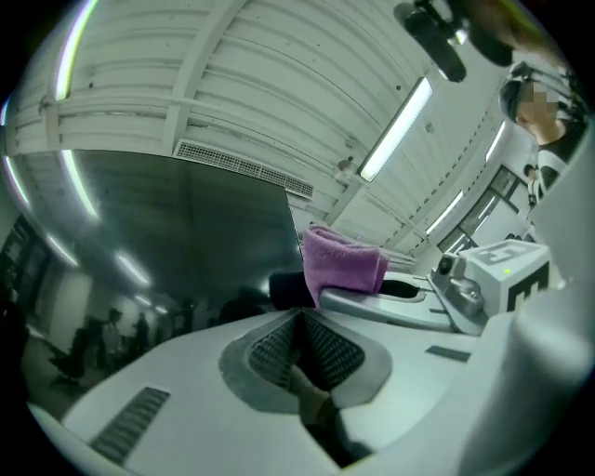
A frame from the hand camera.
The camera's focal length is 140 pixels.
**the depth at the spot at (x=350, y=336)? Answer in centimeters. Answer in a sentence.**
From the lens, the spot at (x=350, y=336) is about 6.4 cm away.

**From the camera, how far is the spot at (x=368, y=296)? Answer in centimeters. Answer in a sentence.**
From the lens, the spot at (x=368, y=296) is about 9.5 cm away.

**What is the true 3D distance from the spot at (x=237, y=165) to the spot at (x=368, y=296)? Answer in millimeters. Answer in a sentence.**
Between the spot at (x=237, y=165) and the spot at (x=368, y=296), the distance is 1252 mm.

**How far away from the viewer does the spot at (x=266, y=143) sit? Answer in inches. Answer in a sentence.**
The camera is separated from the spot at (x=266, y=143) by 45.3 in.

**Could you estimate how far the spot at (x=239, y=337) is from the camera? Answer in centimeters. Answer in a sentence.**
Looking through the camera, the spot at (x=239, y=337) is about 6.4 cm away.

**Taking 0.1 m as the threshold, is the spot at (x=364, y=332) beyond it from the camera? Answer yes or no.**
no

